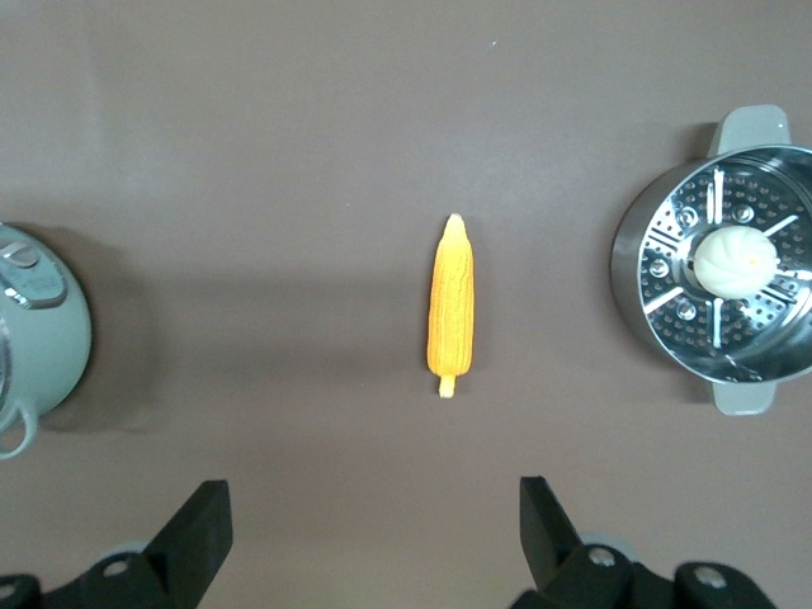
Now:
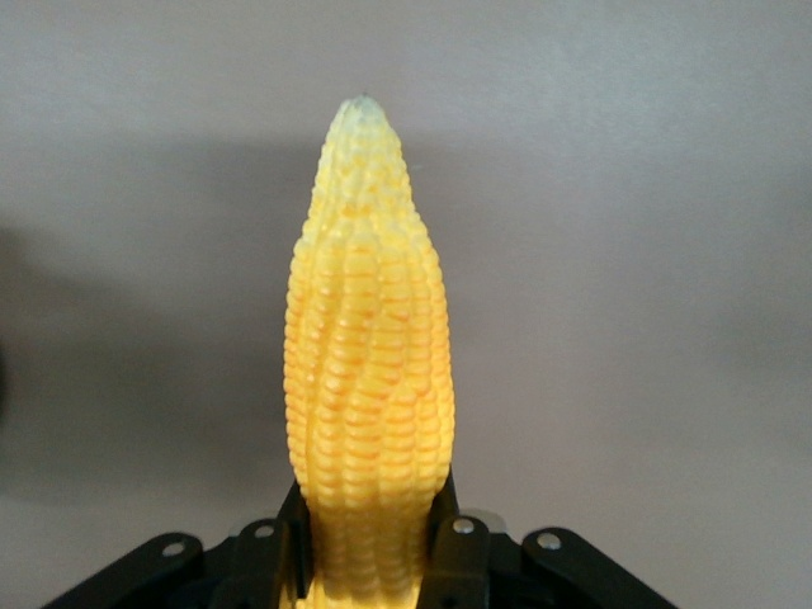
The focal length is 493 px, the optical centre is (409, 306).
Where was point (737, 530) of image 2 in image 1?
[555, 417]
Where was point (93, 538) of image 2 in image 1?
[141, 456]
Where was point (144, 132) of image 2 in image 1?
[204, 187]
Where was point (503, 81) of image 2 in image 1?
[391, 158]
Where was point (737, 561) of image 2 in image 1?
[559, 439]
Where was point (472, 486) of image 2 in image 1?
[392, 395]
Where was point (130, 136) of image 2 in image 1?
[196, 189]
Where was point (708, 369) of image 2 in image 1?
[518, 310]
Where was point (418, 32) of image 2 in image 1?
[348, 136]
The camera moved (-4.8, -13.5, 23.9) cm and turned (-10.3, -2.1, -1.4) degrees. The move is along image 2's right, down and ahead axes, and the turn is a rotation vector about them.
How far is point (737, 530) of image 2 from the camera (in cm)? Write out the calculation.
In image 1: (555, 417)
Lens distortion: small
With the camera's turn undone = (555, 417) rotated by (10.3, 2.1, 1.4) degrees = (569, 331)
Parallax in y = 331 - 530 = -199 px
Pixels from centre = 331 - 306 = 25 px
Depth = (focal length * move down - pixels from centre * move ahead) / parallax = (493 * (-13.5) - 25 * 23.9) / (-199) = (-6655.5 - 597.5) / (-199) = -7253 / (-199) = 36.4 cm
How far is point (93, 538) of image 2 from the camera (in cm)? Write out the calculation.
In image 1: (141, 456)
Lens distortion: small
With the camera's turn undone = (141, 456) rotated by (10.3, 2.1, 1.4) degrees = (171, 355)
Parallax in y = 355 - 538 = -183 px
Pixels from centre = 355 - 306 = 49 px
Depth = (focal length * move down - pixels from centre * move ahead) / parallax = (493 * (-13.5) - 49 * 23.9) / (-183) = (-6655.5 - 1171.1) / (-183) = -7826.6 / (-183) = 42.8 cm
